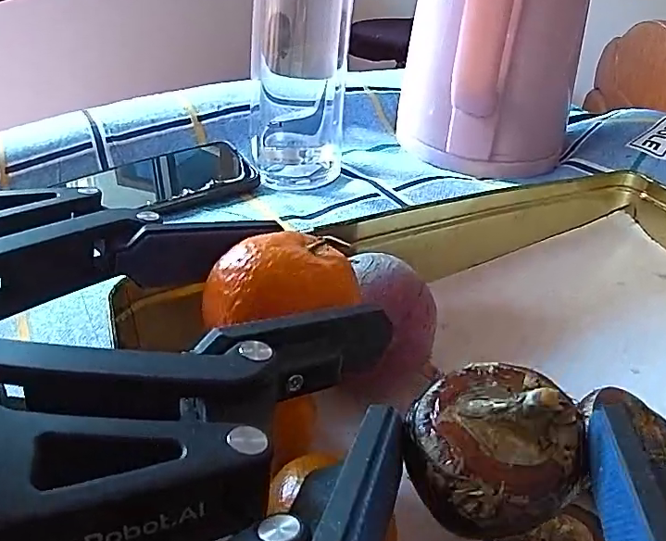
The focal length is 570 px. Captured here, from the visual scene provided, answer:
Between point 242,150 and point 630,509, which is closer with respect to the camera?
point 630,509

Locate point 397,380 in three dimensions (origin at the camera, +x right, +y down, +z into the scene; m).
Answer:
(0.022, 0.039, 0.199)

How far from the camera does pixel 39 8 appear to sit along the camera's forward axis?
1104mm

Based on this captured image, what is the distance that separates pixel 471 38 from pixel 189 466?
0.965 ft

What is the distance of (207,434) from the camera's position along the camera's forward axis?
9.2 cm

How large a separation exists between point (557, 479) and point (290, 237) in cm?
9.7

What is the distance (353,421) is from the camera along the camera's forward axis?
0.638 ft

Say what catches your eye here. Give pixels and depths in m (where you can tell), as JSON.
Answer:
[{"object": "purple-pink fruit", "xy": [397, 307]}, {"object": "dark brown round fruit", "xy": [496, 461], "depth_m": 0.104}]

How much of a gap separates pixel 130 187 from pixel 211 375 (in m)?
0.287

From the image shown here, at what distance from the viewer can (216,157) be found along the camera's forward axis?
0.392 m

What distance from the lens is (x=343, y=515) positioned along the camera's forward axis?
83 mm

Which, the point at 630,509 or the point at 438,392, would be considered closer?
the point at 630,509

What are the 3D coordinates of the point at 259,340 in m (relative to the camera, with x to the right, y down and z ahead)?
(-0.016, 0.015, 0.125)

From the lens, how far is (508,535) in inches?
4.11

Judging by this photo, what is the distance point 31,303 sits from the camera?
14.6 centimetres

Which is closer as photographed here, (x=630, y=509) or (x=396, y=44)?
(x=630, y=509)

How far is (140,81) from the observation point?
148.9cm

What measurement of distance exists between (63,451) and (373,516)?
0.174 feet
